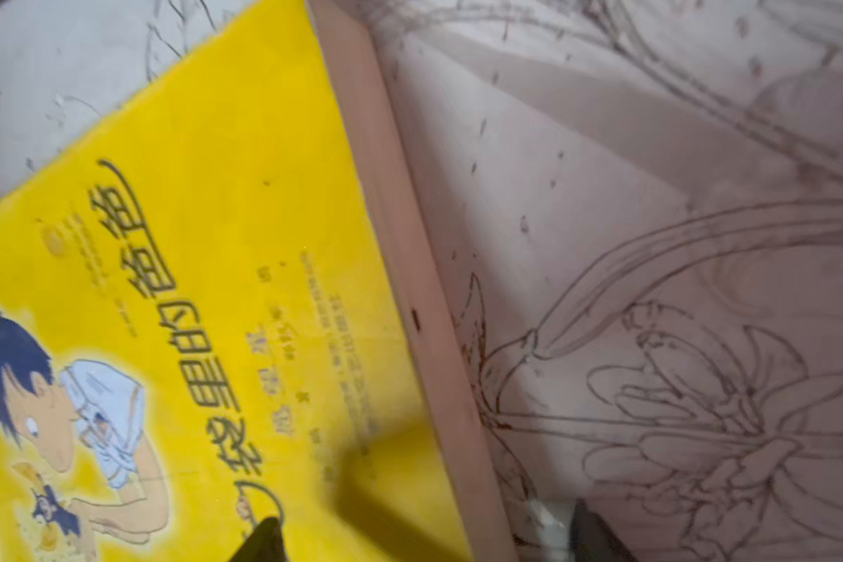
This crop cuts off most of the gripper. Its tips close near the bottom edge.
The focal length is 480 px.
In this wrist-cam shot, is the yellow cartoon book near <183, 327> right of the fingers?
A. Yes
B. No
B.
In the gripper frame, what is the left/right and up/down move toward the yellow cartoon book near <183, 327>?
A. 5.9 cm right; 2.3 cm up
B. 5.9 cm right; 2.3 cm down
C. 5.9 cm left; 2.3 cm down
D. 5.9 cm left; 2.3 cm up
D.
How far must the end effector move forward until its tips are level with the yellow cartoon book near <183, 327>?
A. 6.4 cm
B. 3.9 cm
B.
